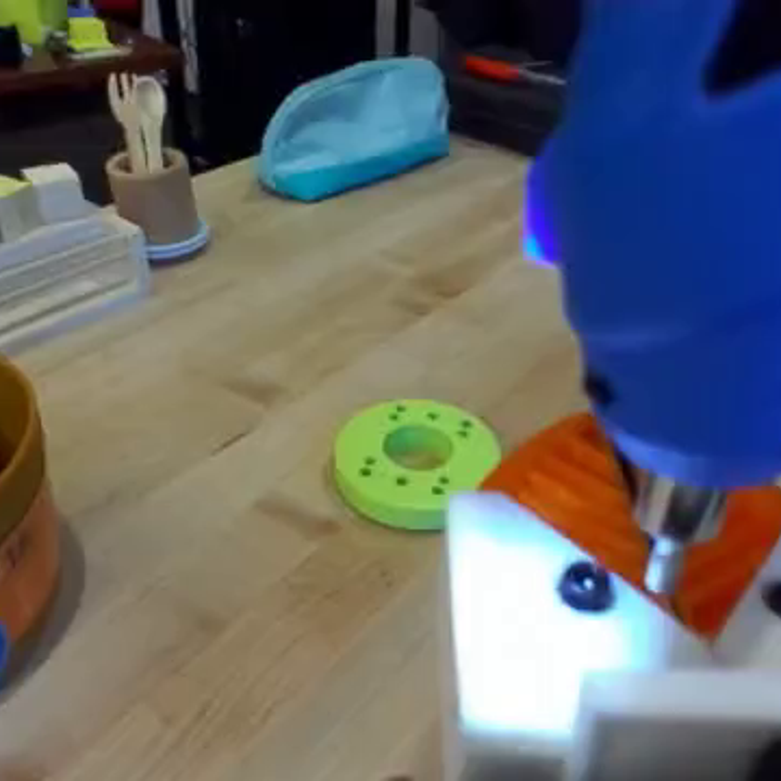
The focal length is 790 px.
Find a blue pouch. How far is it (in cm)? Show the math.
Location: (359, 126)
Endpoints: (333, 74), (369, 181)
Size in pixels = √((369 - 333)² + (181 - 74)²) = 113 px
True size ≈ 9.8 cm
Distance from the camera = focal length × true size / size in pixels = 790 × 9.8 / 113 = 68.5 cm
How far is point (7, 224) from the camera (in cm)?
50.3
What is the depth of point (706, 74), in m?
0.077
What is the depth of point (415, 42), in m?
2.860
